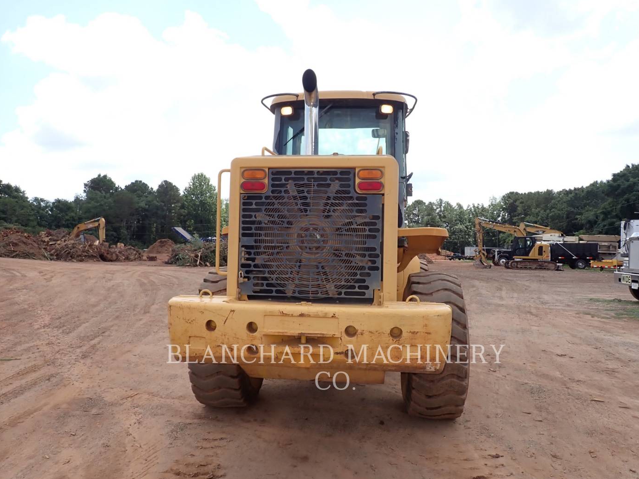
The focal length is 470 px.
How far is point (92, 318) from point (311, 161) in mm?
7137

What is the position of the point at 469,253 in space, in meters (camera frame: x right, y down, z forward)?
(14.70, 1.35, 45.90)

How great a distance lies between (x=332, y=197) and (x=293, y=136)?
1.95 metres

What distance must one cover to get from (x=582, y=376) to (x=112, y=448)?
492 centimetres

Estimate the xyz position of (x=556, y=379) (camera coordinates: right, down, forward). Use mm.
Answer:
(2650, 1565, 5237)

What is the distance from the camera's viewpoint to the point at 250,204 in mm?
3261

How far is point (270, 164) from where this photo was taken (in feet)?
10.5

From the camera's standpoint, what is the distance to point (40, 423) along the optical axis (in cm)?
385

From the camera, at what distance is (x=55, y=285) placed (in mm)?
12091

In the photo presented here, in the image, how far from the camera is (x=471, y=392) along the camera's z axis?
4699mm

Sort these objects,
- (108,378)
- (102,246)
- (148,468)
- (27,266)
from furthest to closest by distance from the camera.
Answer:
1. (102,246)
2. (27,266)
3. (108,378)
4. (148,468)

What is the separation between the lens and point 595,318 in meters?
9.85

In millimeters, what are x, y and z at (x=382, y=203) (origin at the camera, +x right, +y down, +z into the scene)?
(424, -244, 3167)

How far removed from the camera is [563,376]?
5.35 m

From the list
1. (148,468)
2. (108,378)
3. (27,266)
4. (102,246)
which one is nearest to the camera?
(148,468)

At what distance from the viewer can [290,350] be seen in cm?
289

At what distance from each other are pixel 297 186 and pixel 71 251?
24.3 meters

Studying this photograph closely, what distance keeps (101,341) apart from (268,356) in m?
5.06

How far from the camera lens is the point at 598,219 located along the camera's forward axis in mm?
45923

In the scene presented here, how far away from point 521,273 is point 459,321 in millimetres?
23554

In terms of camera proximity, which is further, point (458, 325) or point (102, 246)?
point (102, 246)

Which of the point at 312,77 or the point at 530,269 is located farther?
the point at 530,269

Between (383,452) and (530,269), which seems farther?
(530,269)
